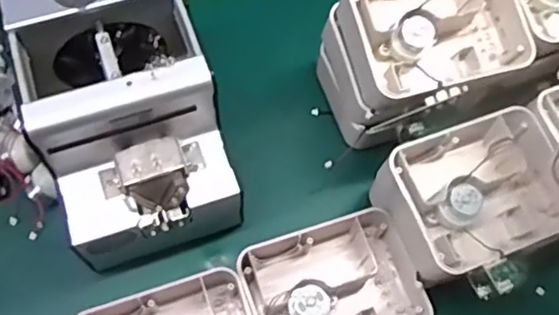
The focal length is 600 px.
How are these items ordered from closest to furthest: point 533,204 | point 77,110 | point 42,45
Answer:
1. point 77,110
2. point 42,45
3. point 533,204

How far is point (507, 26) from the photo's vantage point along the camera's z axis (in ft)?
1.57

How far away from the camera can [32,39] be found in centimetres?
42.5

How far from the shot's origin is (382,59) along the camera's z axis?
467mm

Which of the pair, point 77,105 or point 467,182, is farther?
point 467,182

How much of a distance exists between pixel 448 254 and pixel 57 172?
289 mm

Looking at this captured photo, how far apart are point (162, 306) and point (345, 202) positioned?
175 millimetres

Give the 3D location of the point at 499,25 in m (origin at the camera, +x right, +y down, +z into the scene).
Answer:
(0.175, -0.106, 0.481)

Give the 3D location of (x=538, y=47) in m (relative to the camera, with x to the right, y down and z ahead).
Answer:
(0.196, -0.083, 0.457)

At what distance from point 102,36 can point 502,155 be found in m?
0.32

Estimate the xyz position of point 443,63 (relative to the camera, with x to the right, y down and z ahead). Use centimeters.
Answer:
(12.9, -7.5, 47.7)

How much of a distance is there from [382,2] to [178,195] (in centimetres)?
22.0

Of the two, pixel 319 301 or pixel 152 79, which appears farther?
pixel 319 301

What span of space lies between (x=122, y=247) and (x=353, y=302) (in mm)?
185

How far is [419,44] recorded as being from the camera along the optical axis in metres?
0.45

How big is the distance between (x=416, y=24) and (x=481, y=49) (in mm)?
70

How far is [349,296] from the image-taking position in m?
0.48

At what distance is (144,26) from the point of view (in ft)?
1.51

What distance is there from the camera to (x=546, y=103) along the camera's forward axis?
1.525ft

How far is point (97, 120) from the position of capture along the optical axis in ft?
1.28

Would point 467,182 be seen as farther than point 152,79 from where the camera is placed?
Yes

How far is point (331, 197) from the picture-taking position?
52.3 cm

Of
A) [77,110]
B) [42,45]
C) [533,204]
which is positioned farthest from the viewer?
[533,204]
